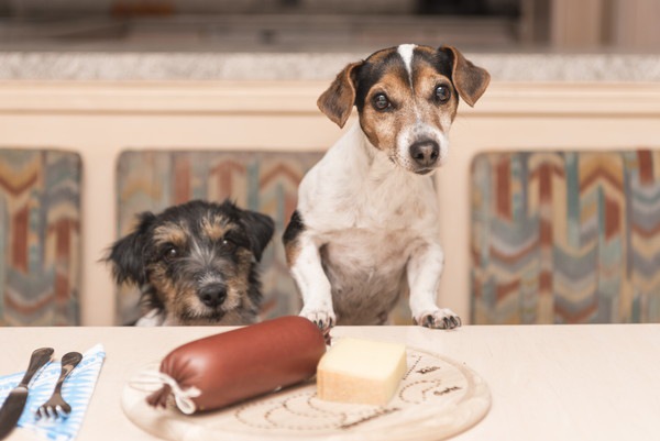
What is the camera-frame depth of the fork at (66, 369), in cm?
86.7
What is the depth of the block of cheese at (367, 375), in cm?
85.8
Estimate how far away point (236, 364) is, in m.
0.832
